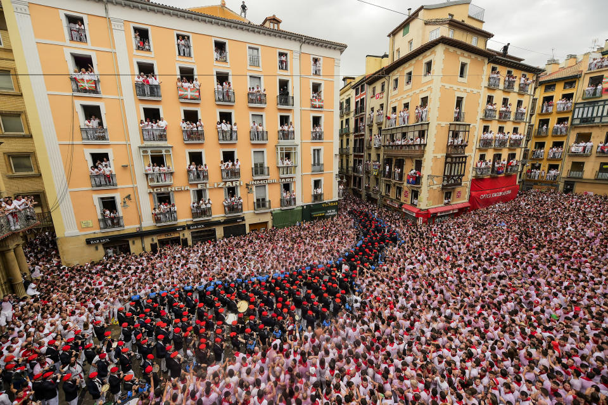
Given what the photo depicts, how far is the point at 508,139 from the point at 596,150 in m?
10.7

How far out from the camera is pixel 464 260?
14.9 metres

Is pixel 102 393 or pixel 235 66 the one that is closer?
pixel 102 393

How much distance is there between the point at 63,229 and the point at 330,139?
2332 cm

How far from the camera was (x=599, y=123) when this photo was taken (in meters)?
26.8

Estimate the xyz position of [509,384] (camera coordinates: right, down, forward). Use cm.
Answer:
(608, 538, 690)

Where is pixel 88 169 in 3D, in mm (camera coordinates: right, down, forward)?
(-15678, -2394, 16969)

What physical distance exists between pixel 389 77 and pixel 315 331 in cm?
2913

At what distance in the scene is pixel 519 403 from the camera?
6.82 meters

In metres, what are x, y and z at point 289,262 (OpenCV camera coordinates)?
(-1.03, 4.11, 16.09)

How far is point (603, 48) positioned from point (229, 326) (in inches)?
1922

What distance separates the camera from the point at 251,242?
64.6 feet

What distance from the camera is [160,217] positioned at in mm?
19094

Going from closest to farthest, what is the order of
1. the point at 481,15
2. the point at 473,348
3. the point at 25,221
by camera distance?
the point at 473,348 → the point at 25,221 → the point at 481,15

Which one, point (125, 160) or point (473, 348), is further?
point (125, 160)

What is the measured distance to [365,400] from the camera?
677cm

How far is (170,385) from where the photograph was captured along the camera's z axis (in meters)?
7.94

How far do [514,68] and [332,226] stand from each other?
27.4 m

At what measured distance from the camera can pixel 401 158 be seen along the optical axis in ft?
88.1

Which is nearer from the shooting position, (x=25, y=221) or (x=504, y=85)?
(x=25, y=221)

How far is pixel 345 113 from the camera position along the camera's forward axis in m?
40.1

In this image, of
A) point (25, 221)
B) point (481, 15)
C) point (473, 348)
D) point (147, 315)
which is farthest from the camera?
point (481, 15)

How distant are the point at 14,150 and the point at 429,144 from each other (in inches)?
1435
